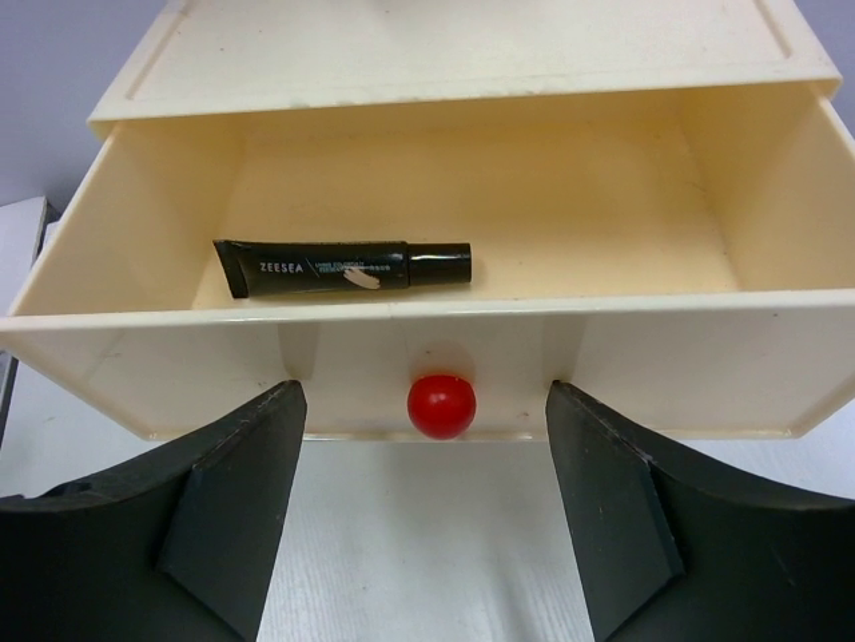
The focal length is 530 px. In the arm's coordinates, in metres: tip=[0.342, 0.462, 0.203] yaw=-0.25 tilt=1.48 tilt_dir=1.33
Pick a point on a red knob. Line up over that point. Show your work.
Red knob: pixel (441, 405)
Spot straight below the gripper: (423, 392)
Gap right in the image ≈ 0.005 m
Gap up in the image ≈ -0.008 m
Image right, in the arm's axes = (cos(yaw), sin(yaw)) = (cos(-0.25), sin(-0.25)) = (0.969, -0.247)
Image up, in the arm's axes = (-sin(yaw), cos(yaw)) = (0.247, 0.969)
Move = gap right × image right + gap up × image up = 0.005 × (0.969, -0.247) + (-0.008) × (0.247, 0.969) = (0.003, -0.009) m
New position = tip + move = (0.342, 0.462) + (0.003, -0.009) = (0.345, 0.453) m
Distance to move = √(0.003² + (-0.009)²) = 0.009 m
Already lined up (within 0.02 m)? 0.009 < 0.02, so yes
